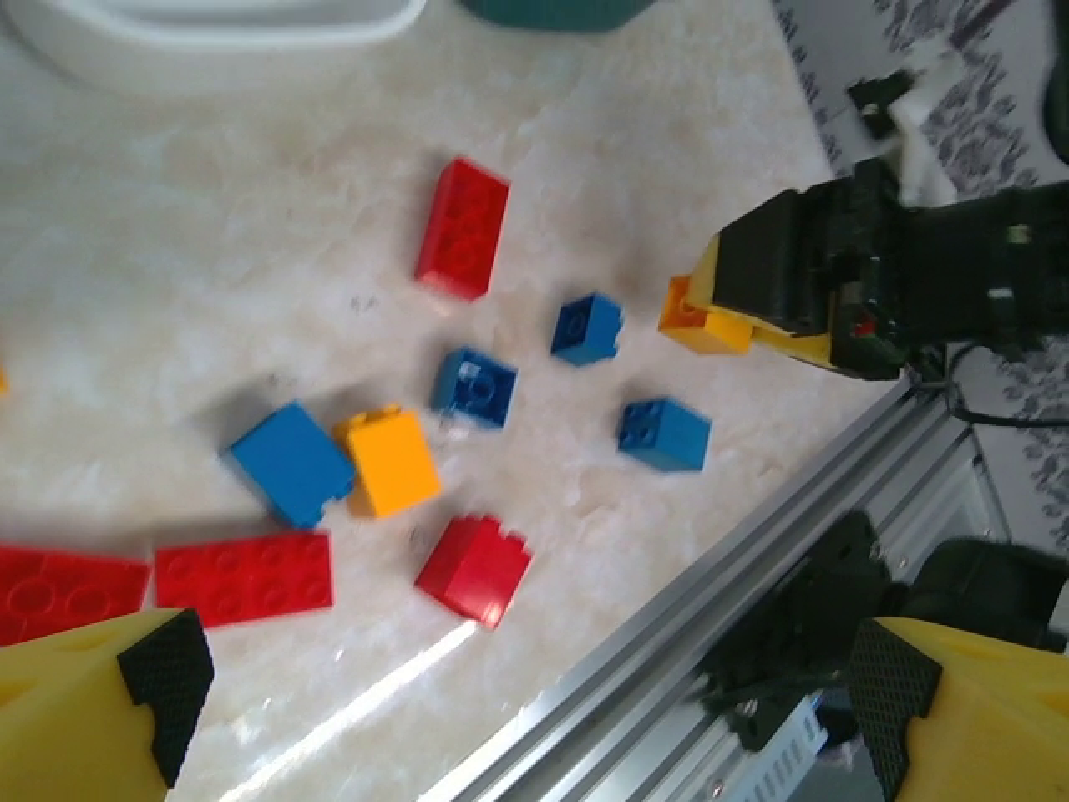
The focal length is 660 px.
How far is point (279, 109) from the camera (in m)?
0.30
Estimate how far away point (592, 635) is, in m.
0.36
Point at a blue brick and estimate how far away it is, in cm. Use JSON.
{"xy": [293, 461], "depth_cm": 25.2}
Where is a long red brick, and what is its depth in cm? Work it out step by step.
Pixel: (243, 573)
Edge pixels: (239, 540), (249, 621)
Apparent size = √((249 - 239)² + (621 - 540)²) = 82 px
Real size ≈ 3.1 cm
Depth = focal length × real size / apparent size = 660 × 3.1 / 82 = 25.0 cm
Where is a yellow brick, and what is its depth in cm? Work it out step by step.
Pixel: (388, 461)
Edge pixels: (372, 414), (400, 512)
Apparent size = √((400 - 372)² + (512 - 414)²) = 102 px
Real size ≈ 4.2 cm
Depth = focal length × real size / apparent size = 660 × 4.2 / 102 = 27.2 cm
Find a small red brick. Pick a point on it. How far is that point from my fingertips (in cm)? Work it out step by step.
Where the fingertips would meet: pixel (529, 646), depth ≈ 9.4 cm
Small red brick: pixel (473, 568), depth ≈ 28.8 cm
Forward = object depth - fingertip depth = 28.8 - 9.4 = 19.4 cm
Right of the fingertips ≈ -2.3 cm
Down from the fingertips ≈ 3.7 cm
Straight-line distance = √(forward² + right² + down²) = √(19.4² + (-2.3)² + 3.7²) = 19.9 cm
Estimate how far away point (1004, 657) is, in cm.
7.7
